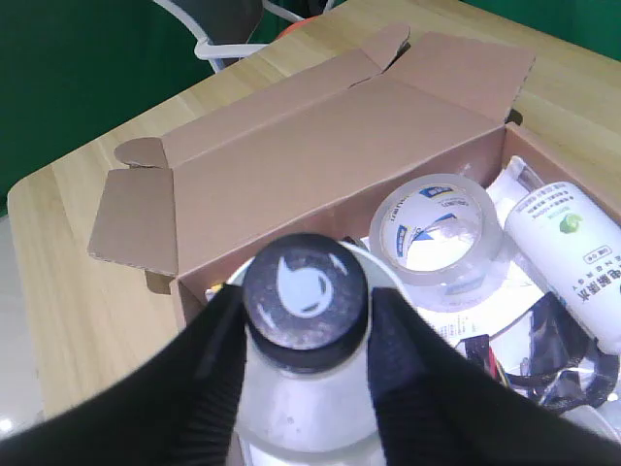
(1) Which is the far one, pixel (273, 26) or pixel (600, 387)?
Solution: pixel (273, 26)
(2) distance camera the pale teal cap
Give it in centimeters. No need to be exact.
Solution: No pale teal cap in this image.
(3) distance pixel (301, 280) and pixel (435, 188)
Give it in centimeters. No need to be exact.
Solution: 31
